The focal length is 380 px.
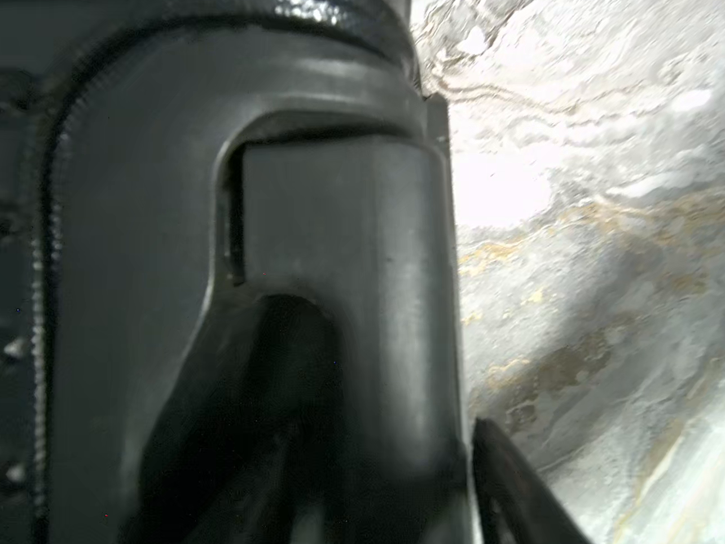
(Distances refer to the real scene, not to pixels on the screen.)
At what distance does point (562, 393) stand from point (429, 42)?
0.26 m

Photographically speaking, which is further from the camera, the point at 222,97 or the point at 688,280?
the point at 688,280

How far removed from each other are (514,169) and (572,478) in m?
0.21

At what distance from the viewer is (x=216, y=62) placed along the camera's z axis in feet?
0.23

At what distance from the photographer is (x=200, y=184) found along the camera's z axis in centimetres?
7.2

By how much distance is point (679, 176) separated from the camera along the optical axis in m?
0.26

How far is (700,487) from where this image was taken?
274 mm

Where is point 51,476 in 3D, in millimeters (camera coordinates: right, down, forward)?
(-55, 33, 75)

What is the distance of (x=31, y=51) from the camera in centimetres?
7.8

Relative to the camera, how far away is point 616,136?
263 millimetres

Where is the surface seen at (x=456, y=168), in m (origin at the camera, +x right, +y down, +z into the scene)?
(0.069, -0.072, 0.268)

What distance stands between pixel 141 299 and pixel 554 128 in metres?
0.28

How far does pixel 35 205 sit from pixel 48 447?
0.04 m

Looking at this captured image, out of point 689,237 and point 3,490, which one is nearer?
point 3,490

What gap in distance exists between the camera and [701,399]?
0.27 metres

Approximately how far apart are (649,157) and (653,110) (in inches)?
1.32

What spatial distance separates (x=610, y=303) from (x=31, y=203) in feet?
1.03

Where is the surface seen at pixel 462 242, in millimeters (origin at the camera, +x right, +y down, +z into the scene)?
(74, -21, 270)

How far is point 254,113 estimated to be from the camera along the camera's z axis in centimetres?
7.1

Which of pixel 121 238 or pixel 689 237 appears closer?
pixel 121 238

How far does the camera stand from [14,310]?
73 millimetres
